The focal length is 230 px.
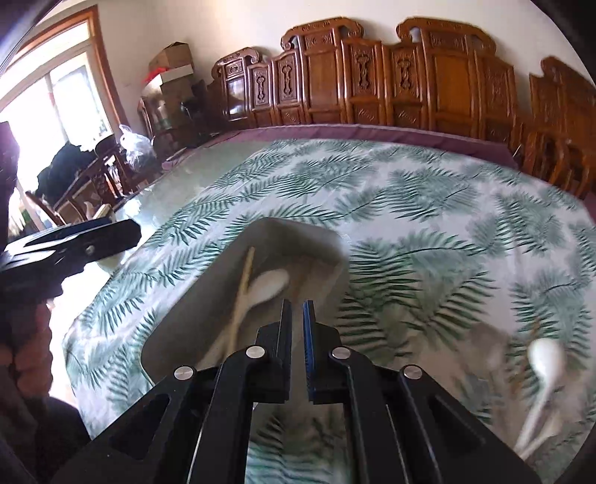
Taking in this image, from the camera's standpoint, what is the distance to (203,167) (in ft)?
2.083

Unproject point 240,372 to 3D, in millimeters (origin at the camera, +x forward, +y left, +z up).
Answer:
(67, 19, -40)

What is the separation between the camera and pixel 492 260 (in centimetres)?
20.5

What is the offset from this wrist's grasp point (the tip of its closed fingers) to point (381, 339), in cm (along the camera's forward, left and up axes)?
(5.4, -7.4, -4.2)

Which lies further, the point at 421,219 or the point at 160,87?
the point at 160,87

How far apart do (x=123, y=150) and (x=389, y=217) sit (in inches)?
77.30

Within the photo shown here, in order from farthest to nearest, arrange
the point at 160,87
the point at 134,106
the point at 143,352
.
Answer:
the point at 134,106 → the point at 160,87 → the point at 143,352

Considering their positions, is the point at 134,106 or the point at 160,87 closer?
the point at 160,87

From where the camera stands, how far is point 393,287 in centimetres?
21.9

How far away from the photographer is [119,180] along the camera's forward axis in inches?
43.80

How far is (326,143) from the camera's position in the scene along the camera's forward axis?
550 millimetres

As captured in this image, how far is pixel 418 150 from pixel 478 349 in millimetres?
454

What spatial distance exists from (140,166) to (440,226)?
1861mm

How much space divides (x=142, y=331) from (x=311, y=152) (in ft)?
1.674

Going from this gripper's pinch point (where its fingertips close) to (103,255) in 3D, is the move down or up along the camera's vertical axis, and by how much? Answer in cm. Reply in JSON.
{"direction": "up", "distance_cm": 3.4}

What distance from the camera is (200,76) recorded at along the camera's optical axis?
1407 millimetres

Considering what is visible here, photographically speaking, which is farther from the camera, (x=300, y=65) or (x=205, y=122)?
(x=205, y=122)

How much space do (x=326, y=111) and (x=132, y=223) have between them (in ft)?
4.206

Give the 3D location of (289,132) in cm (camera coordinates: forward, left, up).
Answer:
(110.2, 3.6, 63.0)

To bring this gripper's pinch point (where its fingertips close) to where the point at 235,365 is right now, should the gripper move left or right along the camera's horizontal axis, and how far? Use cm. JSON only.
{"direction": "left", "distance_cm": 2.2}

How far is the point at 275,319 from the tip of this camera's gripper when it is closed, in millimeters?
100

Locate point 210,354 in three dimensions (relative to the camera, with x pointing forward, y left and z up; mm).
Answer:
(198, 85, -101)

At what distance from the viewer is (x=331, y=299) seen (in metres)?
0.196

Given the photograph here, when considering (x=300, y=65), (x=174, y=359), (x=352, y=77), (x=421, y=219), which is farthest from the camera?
(x=300, y=65)

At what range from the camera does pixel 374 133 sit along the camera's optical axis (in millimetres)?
877

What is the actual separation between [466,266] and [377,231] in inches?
4.88

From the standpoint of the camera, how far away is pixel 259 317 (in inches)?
8.89
